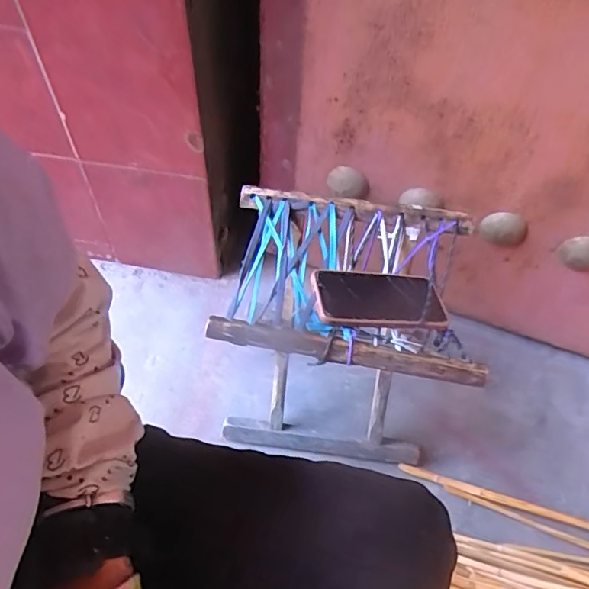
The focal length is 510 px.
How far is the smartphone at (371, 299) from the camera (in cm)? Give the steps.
Edge pixels: (315, 298), (443, 304)
True span across the line of sight ≈ 15.8 cm
Apparent span = √((443 − 315)² + (304 − 298)²) = 128 px
Depth = focal length × true span / apparent span = 510 × 15.8 / 128 = 63.0 cm
